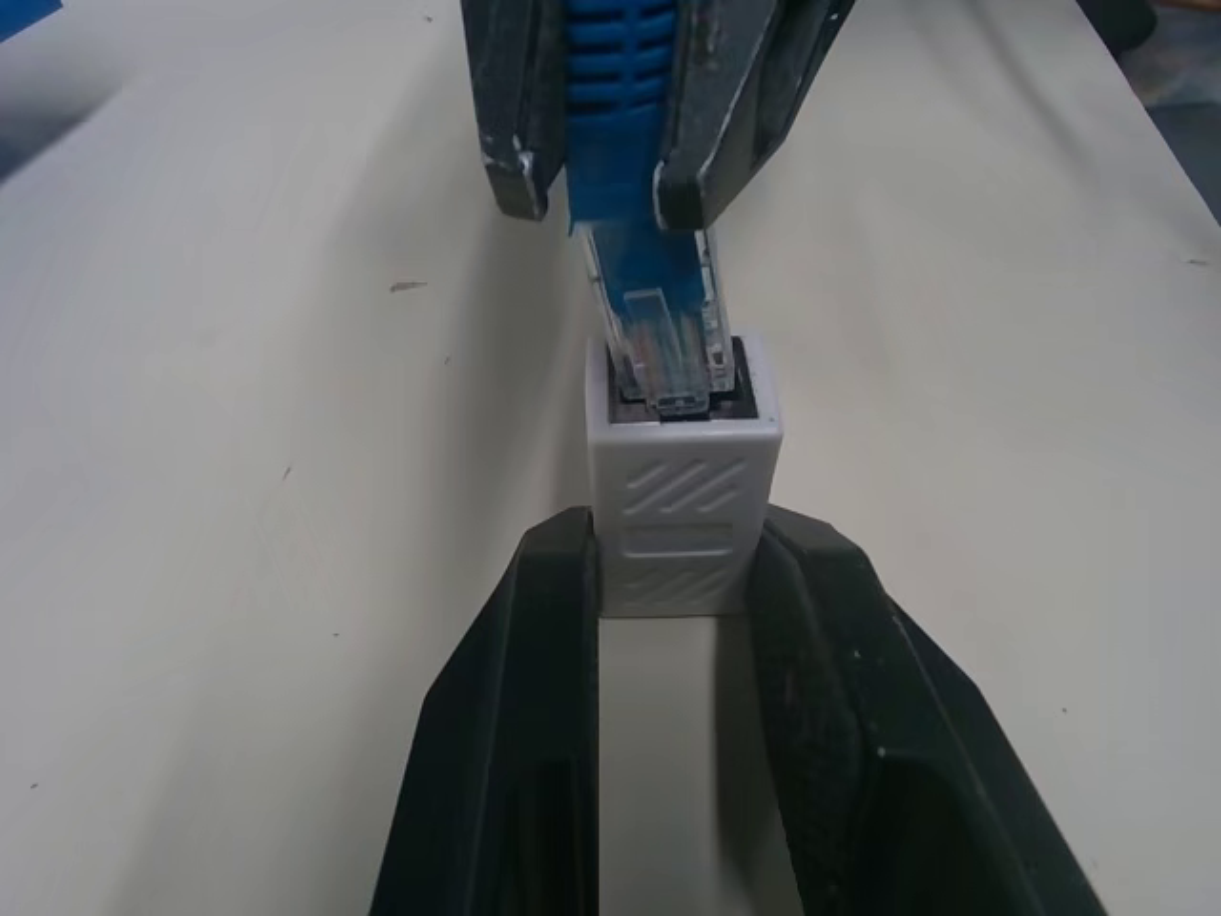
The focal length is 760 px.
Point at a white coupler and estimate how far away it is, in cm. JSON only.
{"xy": [676, 504], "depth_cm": 8.3}
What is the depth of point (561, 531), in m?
0.088
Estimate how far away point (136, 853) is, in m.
0.085
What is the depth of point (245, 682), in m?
0.097
